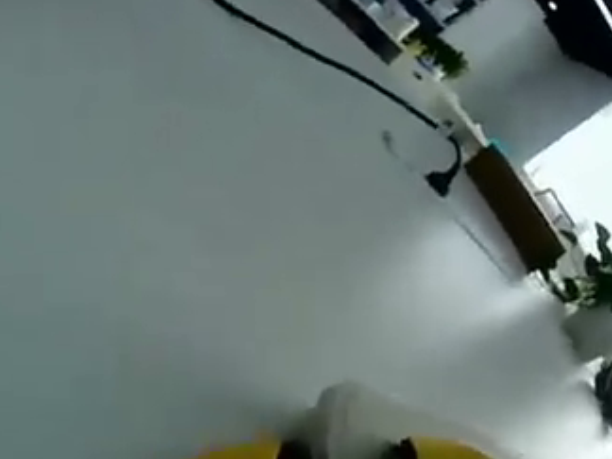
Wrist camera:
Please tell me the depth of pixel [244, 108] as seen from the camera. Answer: about 10.1 in
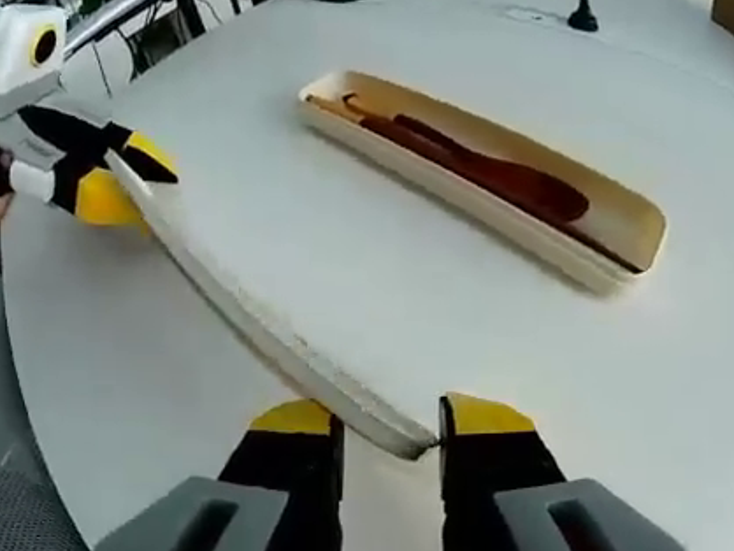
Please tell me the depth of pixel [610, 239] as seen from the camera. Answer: about 5.5 in
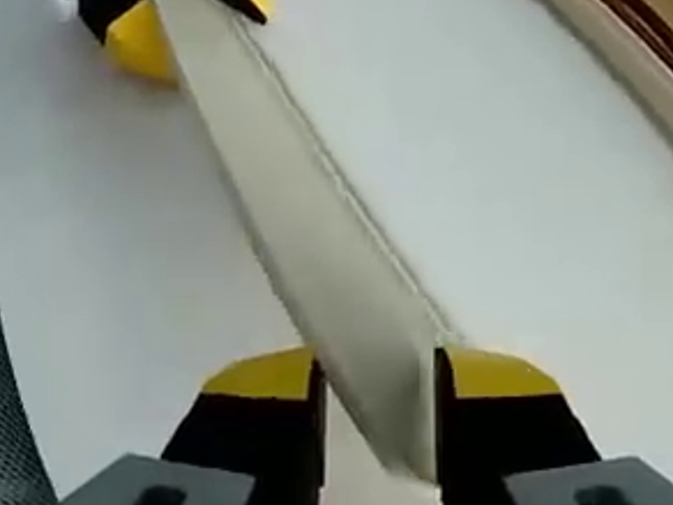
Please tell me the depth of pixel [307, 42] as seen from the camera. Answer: about 8.0 in
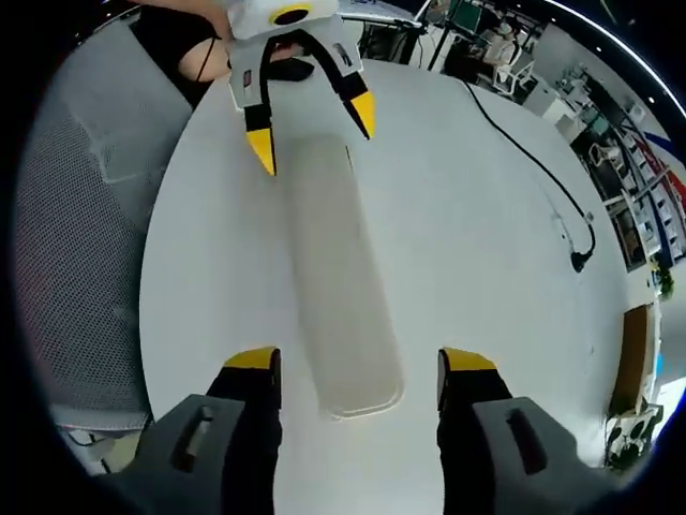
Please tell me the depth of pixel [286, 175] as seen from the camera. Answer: about 8.5 in
